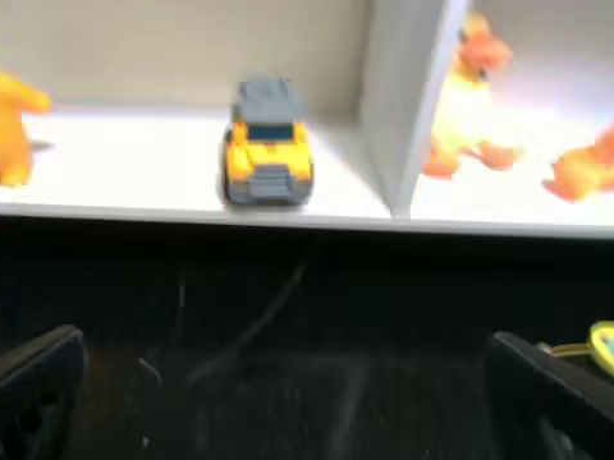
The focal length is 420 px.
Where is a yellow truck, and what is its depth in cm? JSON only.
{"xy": [269, 159], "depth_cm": 27.0}
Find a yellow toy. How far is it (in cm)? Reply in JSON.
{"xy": [462, 127], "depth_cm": 34.2}
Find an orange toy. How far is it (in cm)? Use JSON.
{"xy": [595, 168], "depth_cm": 31.3}
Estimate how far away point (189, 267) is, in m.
0.386
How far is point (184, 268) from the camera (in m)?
0.384
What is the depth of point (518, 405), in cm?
8.3
